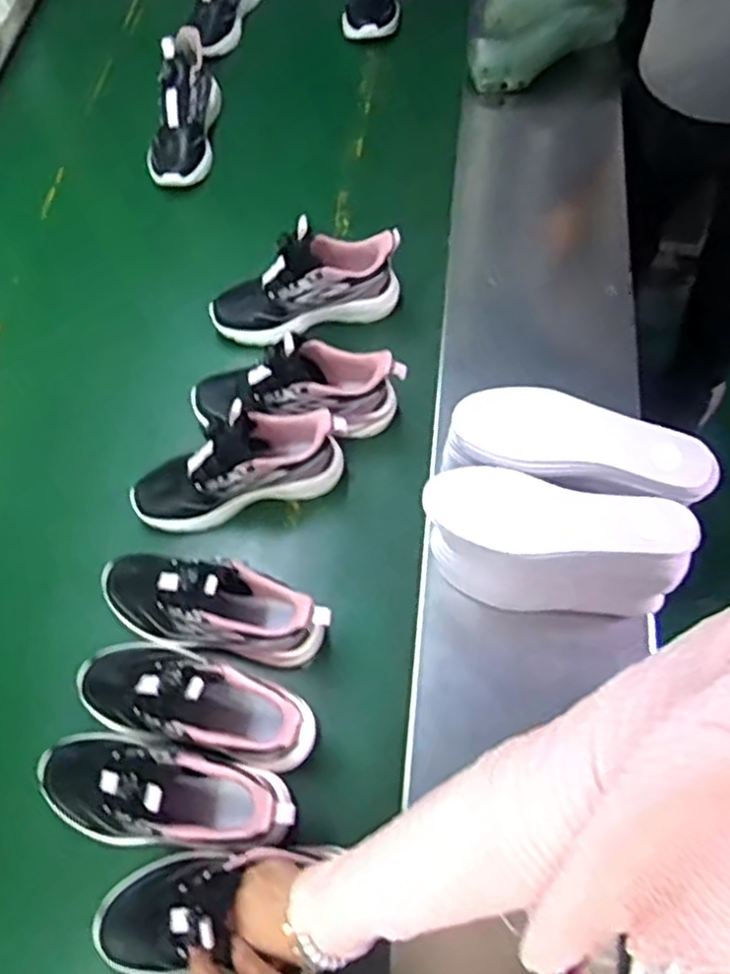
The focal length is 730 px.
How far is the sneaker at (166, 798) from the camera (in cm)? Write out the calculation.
Opposite edges: (36, 773), (295, 826)
Physical size across the view ≈ 24.2 cm
Size in pixels = √((295 − 36)² + (826 − 773)²) = 264 px
Distance = focal length × physical size / size in pixels = 730 × 24.2 / 264 = 66.9 cm
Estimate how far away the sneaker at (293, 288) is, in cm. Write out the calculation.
Opposite edges: (208, 307), (393, 265)
Physical size across the view ≈ 24.0 cm
Size in pixels = √((393 − 208)² + (307 − 265)²) = 190 px
Distance = focal length × physical size / size in pixels = 730 × 24.0 / 190 = 92.2 cm
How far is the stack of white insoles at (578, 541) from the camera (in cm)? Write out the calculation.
Opposite edges: (422, 492), (699, 545)
Physical size across the view ≈ 27.5 cm
Size in pixels = √((699 − 422)² + (545 − 492)²) = 282 px
Distance = focal length × physical size / size in pixels = 730 × 27.5 / 282 = 71.2 cm
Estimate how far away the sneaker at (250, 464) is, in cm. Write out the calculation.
Opposite edges: (129, 501), (338, 441)
Physical size across the view ≈ 24.9 cm
Size in pixels = √((338 − 129)² + (501 − 441)²) = 217 px
Distance = focal length × physical size / size in pixels = 730 × 24.9 / 217 = 83.8 cm
